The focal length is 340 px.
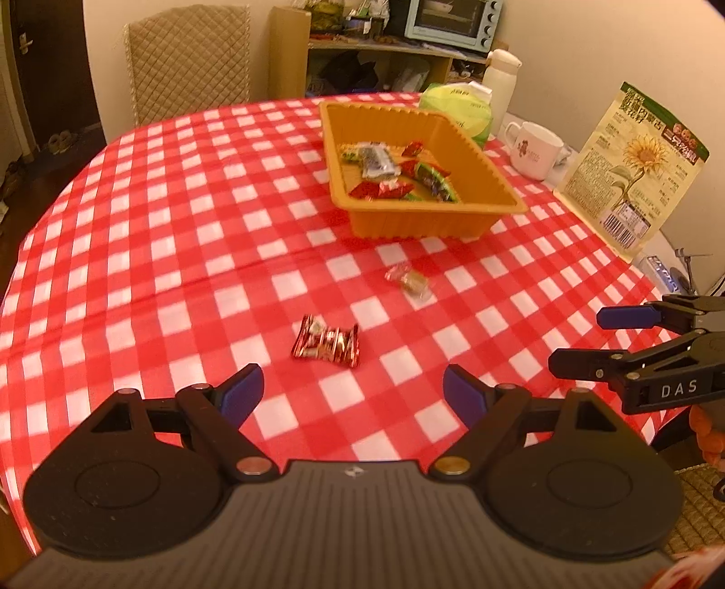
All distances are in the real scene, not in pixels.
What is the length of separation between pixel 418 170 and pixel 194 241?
0.293 m

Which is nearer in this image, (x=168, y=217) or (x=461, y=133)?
(x=168, y=217)

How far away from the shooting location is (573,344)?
307mm

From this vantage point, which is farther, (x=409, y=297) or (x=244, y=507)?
(x=409, y=297)

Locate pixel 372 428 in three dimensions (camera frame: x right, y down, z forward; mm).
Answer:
(14, 107, 238)

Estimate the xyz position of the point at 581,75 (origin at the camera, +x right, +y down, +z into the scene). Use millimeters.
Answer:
(850, -785, 855)

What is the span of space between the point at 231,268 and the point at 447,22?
1.355 meters

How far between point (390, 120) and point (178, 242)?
1.194ft

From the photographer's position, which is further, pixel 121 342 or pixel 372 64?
pixel 372 64

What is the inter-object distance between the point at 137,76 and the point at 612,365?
4.199ft

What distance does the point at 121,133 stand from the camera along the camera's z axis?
105.4 centimetres

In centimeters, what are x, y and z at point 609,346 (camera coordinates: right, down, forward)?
(30.2, 7.1, 30.9)

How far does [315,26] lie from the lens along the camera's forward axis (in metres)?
0.975

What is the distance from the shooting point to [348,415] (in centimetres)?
24.3

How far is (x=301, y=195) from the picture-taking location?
0.402 meters

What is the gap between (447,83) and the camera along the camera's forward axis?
115.1 cm

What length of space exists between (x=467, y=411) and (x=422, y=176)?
1.226 ft

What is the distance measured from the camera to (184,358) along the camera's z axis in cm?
25.1

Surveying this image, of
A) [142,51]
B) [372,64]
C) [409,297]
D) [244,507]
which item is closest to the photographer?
[244,507]

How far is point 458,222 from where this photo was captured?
35.5 centimetres

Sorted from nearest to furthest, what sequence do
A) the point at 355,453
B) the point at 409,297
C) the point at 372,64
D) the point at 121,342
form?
the point at 355,453
the point at 121,342
the point at 409,297
the point at 372,64

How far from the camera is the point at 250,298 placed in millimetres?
295

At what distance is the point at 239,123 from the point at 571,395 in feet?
1.971
